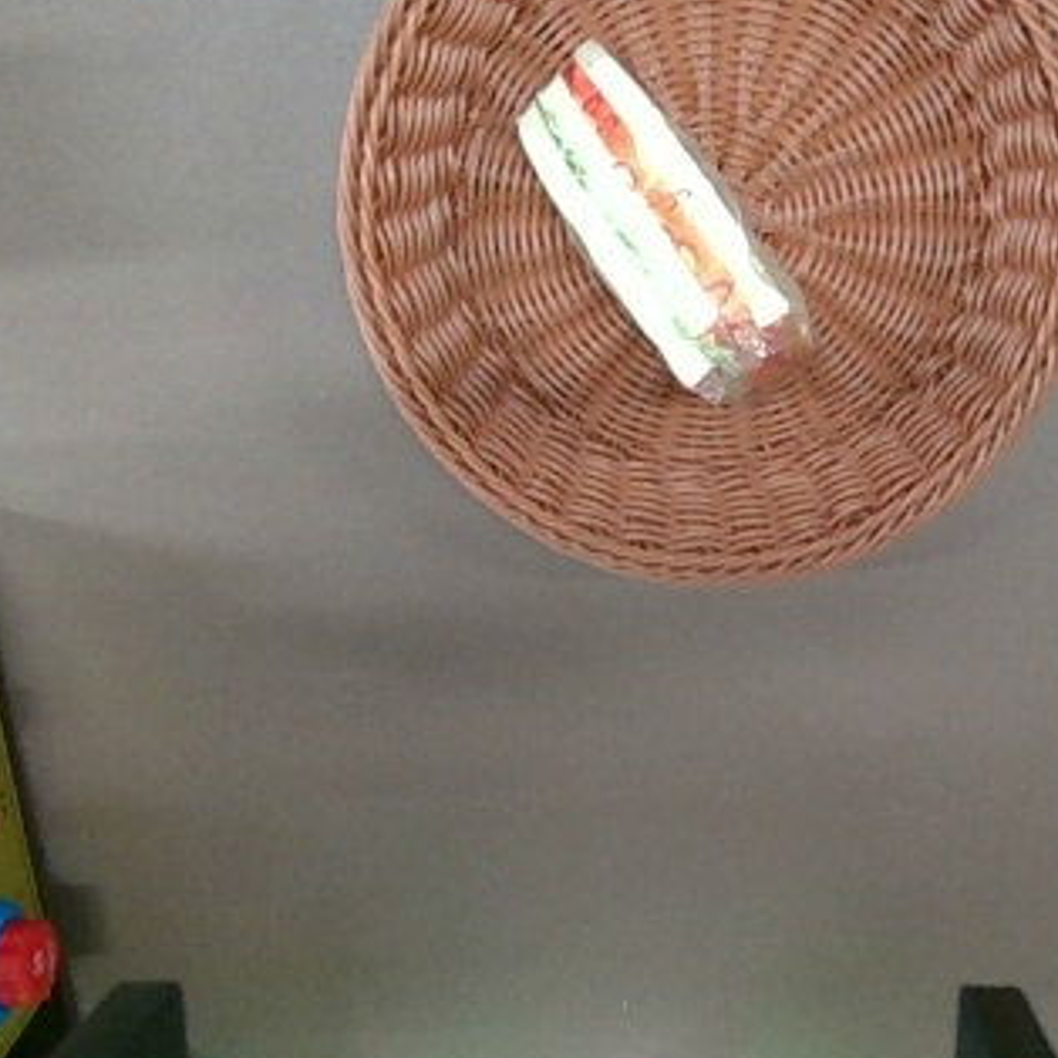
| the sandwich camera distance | 47.3cm |
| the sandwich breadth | 5.9cm |
